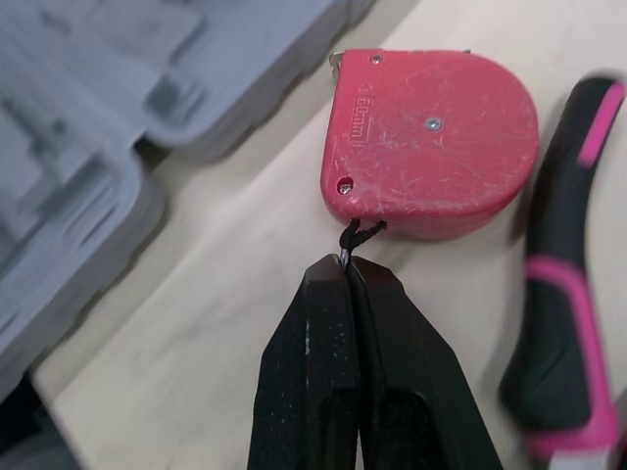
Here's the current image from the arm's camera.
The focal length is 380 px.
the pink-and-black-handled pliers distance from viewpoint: 91 millimetres.
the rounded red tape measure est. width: 56 millimetres.
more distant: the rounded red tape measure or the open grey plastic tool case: The open grey plastic tool case.
